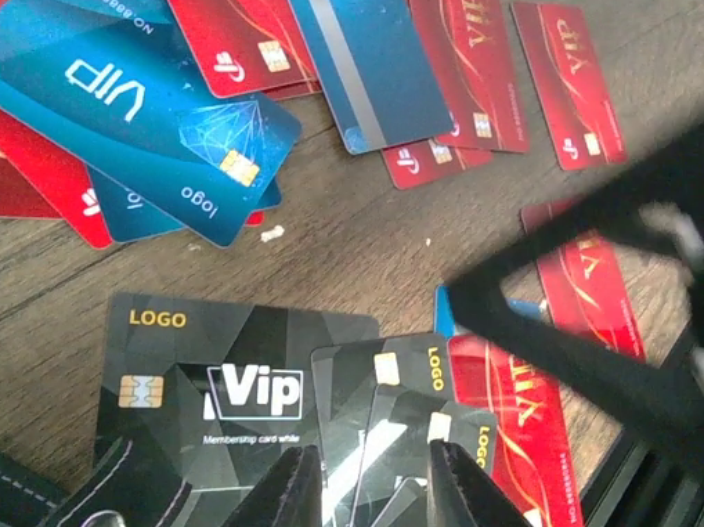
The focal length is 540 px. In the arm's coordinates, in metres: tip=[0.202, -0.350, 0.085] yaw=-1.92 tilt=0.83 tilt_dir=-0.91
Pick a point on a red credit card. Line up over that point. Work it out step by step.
Red credit card: at (457, 8)
Where the gripper would land: (246, 452)
Offset right in the picture ~ 0.084 m
Offset up in the picture ~ 0.183 m
Picture right, in the arm's axes = (cos(yaw), sin(yaw)) = (cos(-1.92), sin(-1.92)) = (-0.342, -0.940)
Picture up, in the arm's axes = (-sin(yaw), cos(yaw)) = (0.940, -0.342)
Move = offset right * picture right + offset up * picture up = 0.084 * (-0.342, -0.940) + 0.183 * (0.940, -0.342) = (0.143, -0.142) m
Goal = tip + move = (0.202, -0.350) + (0.143, -0.142) = (0.345, -0.492) m
Distance to move = sqrt(0.143**2 + (-0.142)**2) = 0.202 m
Lined up before the move (within 0.02 m)? 0.202 >= 0.02, so no
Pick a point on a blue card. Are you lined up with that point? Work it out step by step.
Blue card: at (383, 94)
Where the gripper would land: (246, 452)
Offset right in the picture ~ 0.046 m
Offset up in the picture ~ 0.128 m
Picture right, in the arm's axes = (cos(yaw), sin(yaw)) = (cos(-1.92), sin(-1.92)) = (-0.342, -0.940)
Picture up, in the arm's axes = (-sin(yaw), cos(yaw)) = (0.940, -0.342)
Move = offset right * picture right + offset up * picture up = 0.046 * (-0.342, -0.940) + 0.128 * (0.940, -0.342) = (0.105, -0.087) m
Goal = tip + move = (0.202, -0.350) + (0.105, -0.087) = (0.307, -0.437) m
Distance to move = sqrt(0.105**2 + (-0.087)**2) = 0.136 m
Lined up (within 0.02 m)? 0.136 >= 0.02, so no
